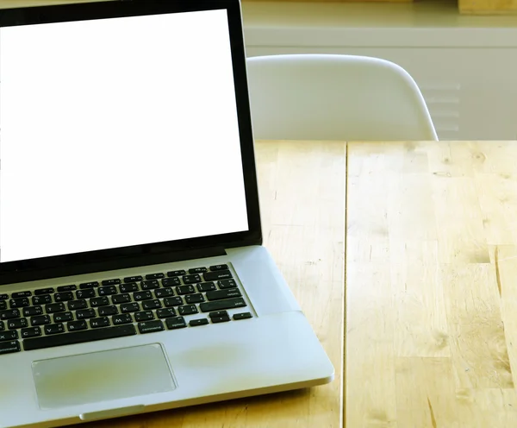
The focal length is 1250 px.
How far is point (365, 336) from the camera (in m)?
1.17
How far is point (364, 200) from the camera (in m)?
1.43
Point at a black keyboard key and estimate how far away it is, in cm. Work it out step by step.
Position in the image: (78, 337)
Edges: (23, 345), (135, 330)
Size in the image = √((135 − 23)² + (345 − 330)²) = 113 px
Physical size ≈ 10.1 cm
Depth = focal length × physical size / size in the image = 1250 × 10.1 / 113 = 111.7 cm
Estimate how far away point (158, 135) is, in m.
1.22
